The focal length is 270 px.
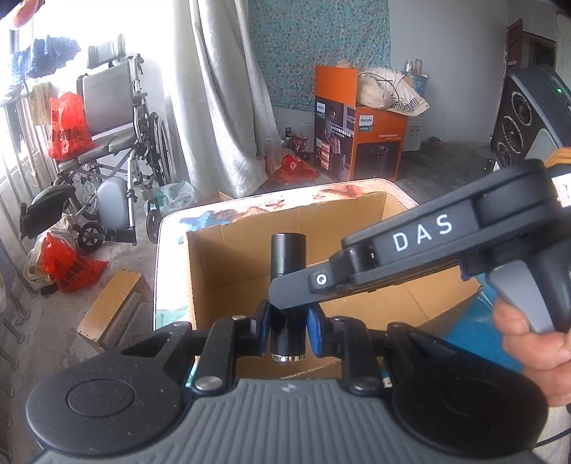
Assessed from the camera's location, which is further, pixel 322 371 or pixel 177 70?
pixel 177 70

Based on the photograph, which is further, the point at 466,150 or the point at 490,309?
the point at 466,150

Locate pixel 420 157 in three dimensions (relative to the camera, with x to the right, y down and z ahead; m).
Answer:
(1.251, -0.807, 2.206)

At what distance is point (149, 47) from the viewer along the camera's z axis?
123.8 cm

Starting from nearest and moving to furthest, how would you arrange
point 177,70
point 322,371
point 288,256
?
point 288,256, point 322,371, point 177,70

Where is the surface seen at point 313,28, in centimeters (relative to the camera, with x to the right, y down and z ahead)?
(19.7, -167.6, 157.8)

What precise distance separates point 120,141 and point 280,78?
51.23 inches

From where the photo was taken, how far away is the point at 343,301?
386 mm

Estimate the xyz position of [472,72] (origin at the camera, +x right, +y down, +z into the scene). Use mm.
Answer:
(2254, -2089, 2149)

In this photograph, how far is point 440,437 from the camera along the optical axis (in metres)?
0.04

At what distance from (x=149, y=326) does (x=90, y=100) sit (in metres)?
1.41

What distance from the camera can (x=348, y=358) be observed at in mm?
73

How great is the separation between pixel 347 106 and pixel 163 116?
1.10 m

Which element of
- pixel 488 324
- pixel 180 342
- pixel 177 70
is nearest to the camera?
pixel 180 342

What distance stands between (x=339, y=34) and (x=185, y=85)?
4.855ft

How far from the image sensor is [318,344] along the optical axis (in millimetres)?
103

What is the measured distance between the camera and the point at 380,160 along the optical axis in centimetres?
159.7

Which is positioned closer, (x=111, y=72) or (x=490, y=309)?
(x=490, y=309)

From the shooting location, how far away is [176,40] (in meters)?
0.85

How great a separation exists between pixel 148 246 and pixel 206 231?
3.564 ft

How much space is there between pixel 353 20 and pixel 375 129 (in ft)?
3.99

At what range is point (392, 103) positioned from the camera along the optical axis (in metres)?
1.34

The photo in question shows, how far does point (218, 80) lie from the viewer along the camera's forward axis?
1.03m
